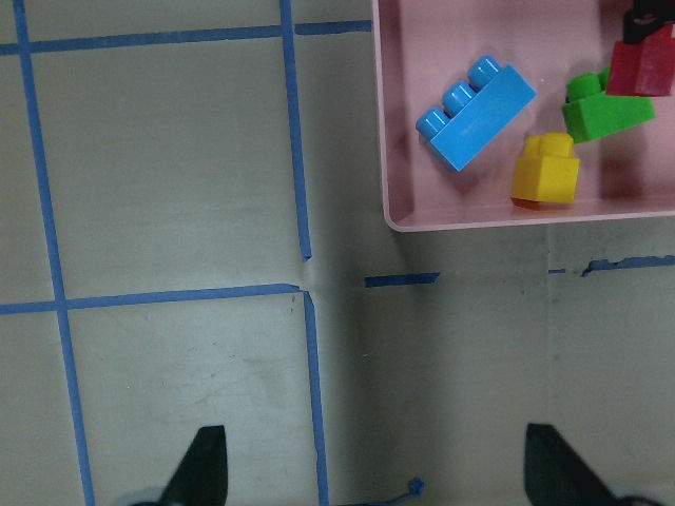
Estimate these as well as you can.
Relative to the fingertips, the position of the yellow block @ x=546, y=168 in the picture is higher.
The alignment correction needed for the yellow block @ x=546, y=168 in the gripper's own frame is 15.7 centimeters right and 10.1 centimeters up.
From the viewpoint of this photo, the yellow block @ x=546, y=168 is 40.6 centimeters away.
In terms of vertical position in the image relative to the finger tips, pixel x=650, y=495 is further down.
